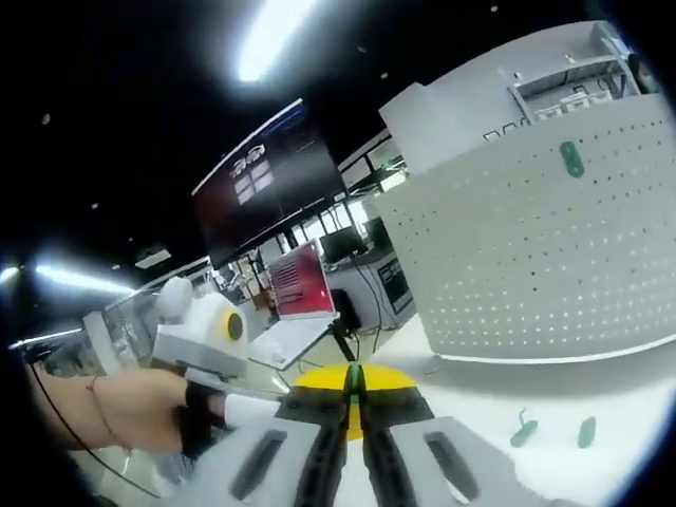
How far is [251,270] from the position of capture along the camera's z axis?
13.717 feet

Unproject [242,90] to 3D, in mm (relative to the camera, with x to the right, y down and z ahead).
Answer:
(-1051, -1626, 1488)

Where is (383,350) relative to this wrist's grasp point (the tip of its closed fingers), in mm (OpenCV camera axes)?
(78, 197, 457)

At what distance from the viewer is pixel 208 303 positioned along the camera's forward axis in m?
0.141

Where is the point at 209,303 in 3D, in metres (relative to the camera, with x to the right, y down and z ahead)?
(-0.107, 0.033, 0.141)

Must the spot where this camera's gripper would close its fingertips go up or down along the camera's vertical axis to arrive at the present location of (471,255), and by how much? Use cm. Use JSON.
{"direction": "up", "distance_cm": 6.2}

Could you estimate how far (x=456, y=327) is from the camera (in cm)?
38.2

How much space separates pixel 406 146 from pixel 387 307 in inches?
81.65

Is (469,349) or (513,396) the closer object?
(513,396)

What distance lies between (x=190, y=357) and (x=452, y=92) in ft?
10.299

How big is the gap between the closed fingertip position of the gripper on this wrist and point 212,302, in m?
0.119

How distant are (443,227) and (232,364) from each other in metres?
0.334

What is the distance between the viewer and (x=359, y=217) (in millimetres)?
4738

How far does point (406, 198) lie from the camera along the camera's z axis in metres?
0.364

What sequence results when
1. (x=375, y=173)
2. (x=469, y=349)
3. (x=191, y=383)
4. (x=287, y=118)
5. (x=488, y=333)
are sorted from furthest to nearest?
1. (x=375, y=173)
2. (x=287, y=118)
3. (x=469, y=349)
4. (x=488, y=333)
5. (x=191, y=383)

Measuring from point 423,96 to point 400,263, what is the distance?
281.5 cm

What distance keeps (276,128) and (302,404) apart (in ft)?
2.330

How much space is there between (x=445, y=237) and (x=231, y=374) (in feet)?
1.111

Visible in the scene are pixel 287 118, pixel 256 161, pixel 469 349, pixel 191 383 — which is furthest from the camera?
pixel 256 161

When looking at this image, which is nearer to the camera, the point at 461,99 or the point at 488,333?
the point at 488,333

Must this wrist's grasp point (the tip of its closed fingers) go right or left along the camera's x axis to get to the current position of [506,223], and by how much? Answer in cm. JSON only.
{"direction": "right", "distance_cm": 20.3}

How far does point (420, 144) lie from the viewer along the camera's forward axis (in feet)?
8.063

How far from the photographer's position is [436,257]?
1.194 ft

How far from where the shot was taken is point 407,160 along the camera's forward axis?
8.783ft

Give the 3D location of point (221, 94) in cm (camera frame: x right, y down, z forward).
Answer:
(-122.8, -155.3, 139.3)

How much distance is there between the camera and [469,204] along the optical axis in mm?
286
